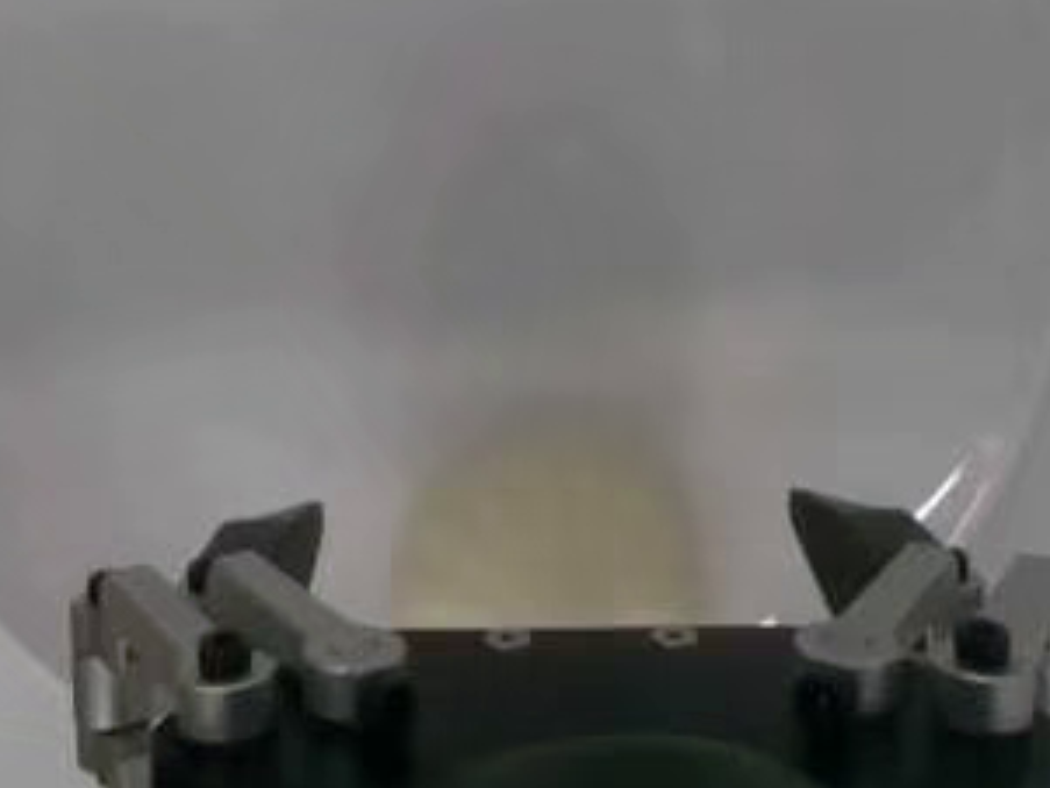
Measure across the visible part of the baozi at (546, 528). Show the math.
Actual span ≈ 8.0 cm
Edges: (402, 528), (695, 528)
Apparent span = 695 - 402 = 293 px
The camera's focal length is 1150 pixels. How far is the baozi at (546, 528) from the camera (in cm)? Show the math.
Distance from the camera = focal length * actual span / apparent span = 1150 * 8.0 / 293 = 31.4 cm
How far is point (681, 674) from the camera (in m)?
0.15
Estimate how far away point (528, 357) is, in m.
0.31
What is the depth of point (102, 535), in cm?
29.7
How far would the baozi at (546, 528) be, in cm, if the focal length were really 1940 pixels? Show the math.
Distance from the camera = focal length * actual span / apparent span = 1940 * 8.0 / 293 = 53.0 cm
